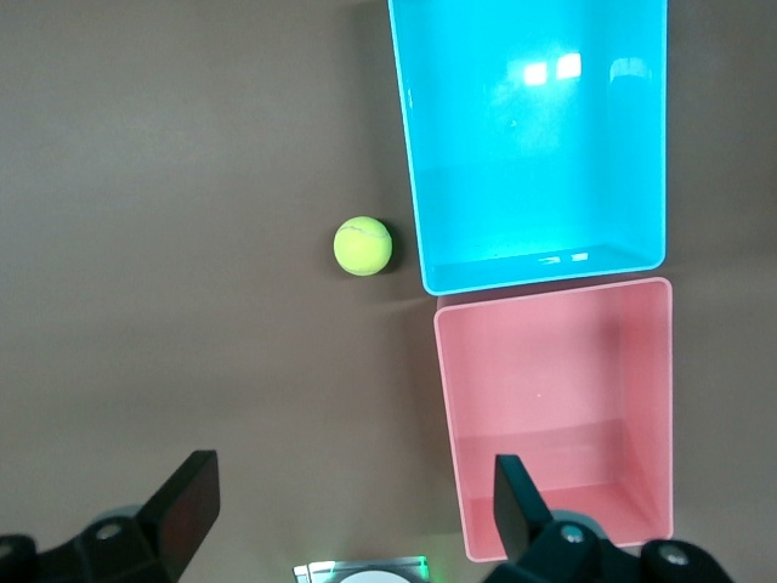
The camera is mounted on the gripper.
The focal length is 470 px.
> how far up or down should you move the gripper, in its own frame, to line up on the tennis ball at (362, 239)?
up: 7.7 centimetres
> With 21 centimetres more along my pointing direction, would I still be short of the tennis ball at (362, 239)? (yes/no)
yes
